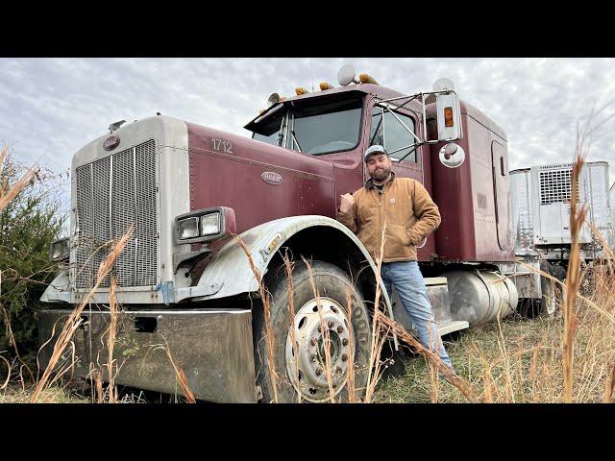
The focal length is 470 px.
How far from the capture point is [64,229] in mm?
5008

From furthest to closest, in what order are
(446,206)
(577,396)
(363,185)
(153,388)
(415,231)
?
(446,206), (363,185), (415,231), (153,388), (577,396)

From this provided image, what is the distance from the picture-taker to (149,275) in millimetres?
3119

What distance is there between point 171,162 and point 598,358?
115 inches

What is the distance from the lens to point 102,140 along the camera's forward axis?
11.8 feet

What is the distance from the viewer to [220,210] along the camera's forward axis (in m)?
2.80

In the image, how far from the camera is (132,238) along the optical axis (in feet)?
10.6

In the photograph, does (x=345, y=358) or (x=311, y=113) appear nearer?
(x=345, y=358)

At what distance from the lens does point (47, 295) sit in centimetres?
390

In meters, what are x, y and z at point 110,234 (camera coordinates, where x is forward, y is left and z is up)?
(3.43, 1.42, -0.03)

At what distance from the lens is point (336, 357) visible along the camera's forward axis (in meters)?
3.22

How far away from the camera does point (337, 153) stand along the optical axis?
461 cm

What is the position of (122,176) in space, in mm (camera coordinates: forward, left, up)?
(3383, 1322, 388)

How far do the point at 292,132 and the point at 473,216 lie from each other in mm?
2499

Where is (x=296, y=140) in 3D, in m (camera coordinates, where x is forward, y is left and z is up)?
(4.76, 0.11, 0.90)

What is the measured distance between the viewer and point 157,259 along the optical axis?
10.1 ft

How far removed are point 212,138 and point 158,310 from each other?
1259 millimetres

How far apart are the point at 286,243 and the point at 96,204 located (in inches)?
57.6

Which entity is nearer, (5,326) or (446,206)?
(5,326)

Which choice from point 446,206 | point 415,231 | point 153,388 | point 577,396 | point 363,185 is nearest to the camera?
point 577,396

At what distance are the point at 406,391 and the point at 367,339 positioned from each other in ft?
1.91

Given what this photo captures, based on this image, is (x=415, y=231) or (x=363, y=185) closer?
(x=415, y=231)

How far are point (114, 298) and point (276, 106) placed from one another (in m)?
3.52
